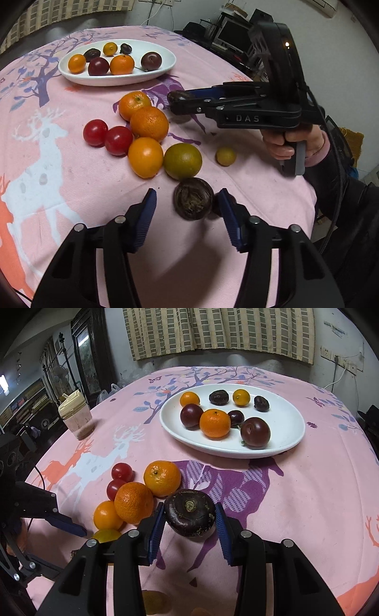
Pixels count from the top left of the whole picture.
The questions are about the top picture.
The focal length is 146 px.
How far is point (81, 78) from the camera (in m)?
0.14
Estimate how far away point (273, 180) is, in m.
0.20
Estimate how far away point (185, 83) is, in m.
0.27
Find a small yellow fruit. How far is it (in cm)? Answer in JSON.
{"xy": [225, 156], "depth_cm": 17.0}
